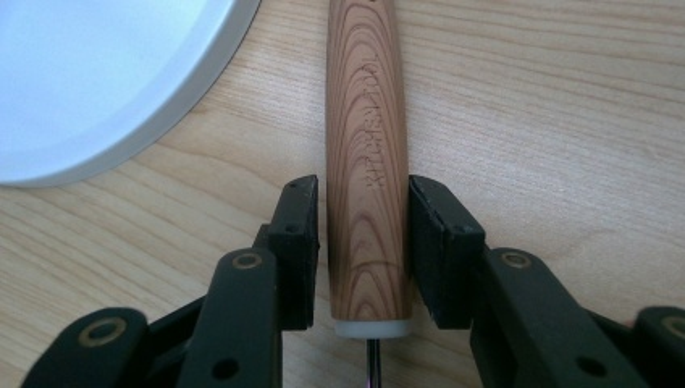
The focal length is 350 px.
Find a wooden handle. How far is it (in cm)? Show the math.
Pixel: (367, 173)
Opposite edges: (326, 161), (405, 160)
Size in the image = sqrt((405 - 326)^2 + (161 - 160)^2) = 79 px
Physical size: about 2.0 cm
Distance = focal length * physical size / size in the image = 350 * 2.0 / 79 = 8.9 cm
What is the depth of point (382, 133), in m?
0.09
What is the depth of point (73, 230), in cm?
13.8
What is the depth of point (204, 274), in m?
0.12
